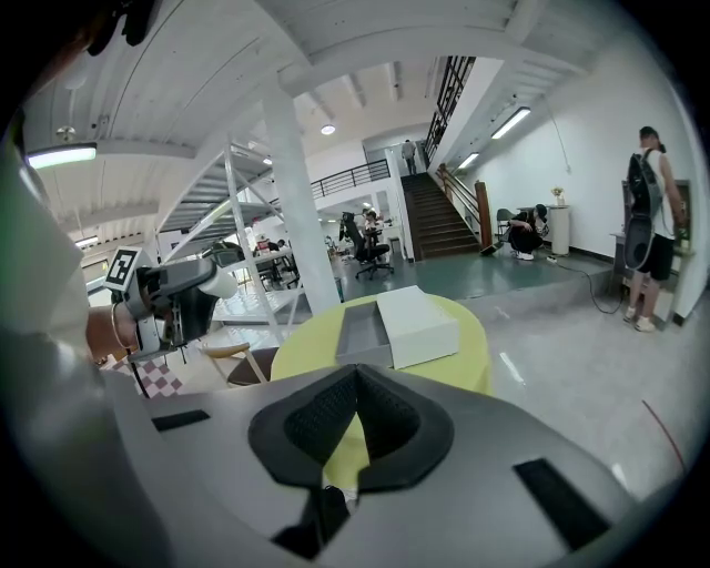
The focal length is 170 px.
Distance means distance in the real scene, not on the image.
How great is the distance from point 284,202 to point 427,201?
4.433 meters

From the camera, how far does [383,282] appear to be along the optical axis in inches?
93.90

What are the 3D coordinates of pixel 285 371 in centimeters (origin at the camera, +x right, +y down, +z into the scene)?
(-18.9, 23.1, 38.4)

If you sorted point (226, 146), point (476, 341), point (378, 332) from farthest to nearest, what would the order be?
point (226, 146) > point (378, 332) > point (476, 341)

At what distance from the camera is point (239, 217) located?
937 mm

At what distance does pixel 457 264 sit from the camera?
234.7 cm

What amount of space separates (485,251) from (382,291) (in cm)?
206.2

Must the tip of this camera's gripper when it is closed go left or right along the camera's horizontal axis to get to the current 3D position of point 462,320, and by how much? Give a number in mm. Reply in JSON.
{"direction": "right", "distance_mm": 297}

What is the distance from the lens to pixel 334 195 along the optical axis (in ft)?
22.070

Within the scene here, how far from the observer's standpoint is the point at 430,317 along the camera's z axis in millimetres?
338

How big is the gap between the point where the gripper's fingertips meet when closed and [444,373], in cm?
27.3

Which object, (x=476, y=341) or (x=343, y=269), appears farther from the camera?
(x=343, y=269)

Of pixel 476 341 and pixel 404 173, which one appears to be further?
pixel 404 173

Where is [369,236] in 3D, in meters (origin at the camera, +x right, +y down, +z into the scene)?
(0.176, -0.703, 2.560)

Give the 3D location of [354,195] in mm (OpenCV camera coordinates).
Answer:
(-179, -3606, 6566)

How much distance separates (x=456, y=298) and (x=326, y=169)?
7869 millimetres

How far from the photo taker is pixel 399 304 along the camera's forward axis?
443mm

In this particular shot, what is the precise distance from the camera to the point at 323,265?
5.043 ft

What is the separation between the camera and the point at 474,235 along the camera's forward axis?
2.967 m

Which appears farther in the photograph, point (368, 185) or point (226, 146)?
point (368, 185)

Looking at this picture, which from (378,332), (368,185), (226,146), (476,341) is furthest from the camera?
(368,185)

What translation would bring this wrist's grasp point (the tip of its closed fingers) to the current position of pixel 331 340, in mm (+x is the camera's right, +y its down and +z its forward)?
(-77, 124, 386)

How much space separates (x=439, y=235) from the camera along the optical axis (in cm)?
335.7

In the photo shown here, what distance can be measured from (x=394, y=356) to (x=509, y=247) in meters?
3.708

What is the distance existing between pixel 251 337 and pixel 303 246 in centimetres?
139.0

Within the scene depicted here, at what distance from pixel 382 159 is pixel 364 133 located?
1419mm

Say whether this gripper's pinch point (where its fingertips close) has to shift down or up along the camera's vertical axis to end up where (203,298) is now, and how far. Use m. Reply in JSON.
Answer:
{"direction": "up", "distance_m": 0.027}
